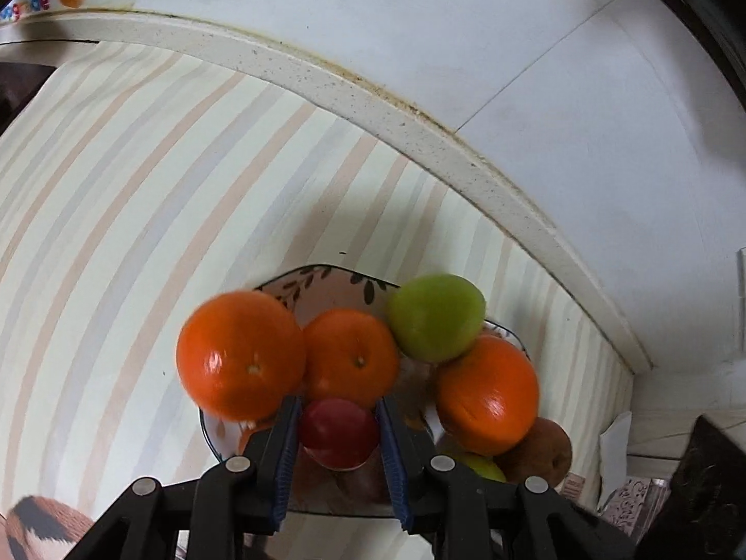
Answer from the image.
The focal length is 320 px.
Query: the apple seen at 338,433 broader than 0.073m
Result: No.
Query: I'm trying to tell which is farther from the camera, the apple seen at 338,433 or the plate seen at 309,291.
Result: The plate.
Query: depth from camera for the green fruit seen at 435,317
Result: 0.169m.
